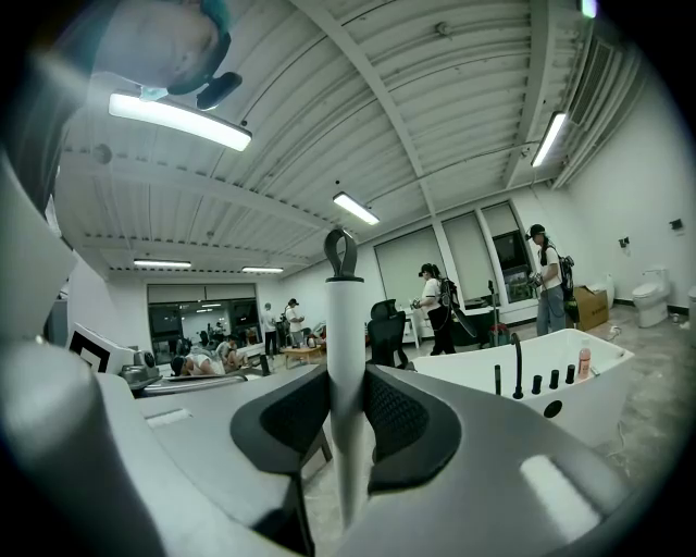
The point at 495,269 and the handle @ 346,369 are three hundred ninety-five centimetres apart.
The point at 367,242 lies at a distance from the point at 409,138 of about three hundred centimetres.
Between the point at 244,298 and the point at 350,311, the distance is five hundred seventy-four centimetres.
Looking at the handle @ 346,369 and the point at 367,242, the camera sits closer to the handle @ 346,369.
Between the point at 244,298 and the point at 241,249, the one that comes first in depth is the point at 241,249.
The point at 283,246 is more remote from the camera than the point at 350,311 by three hundred seventy centimetres.
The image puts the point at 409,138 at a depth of one hundred thirty-five centimetres.
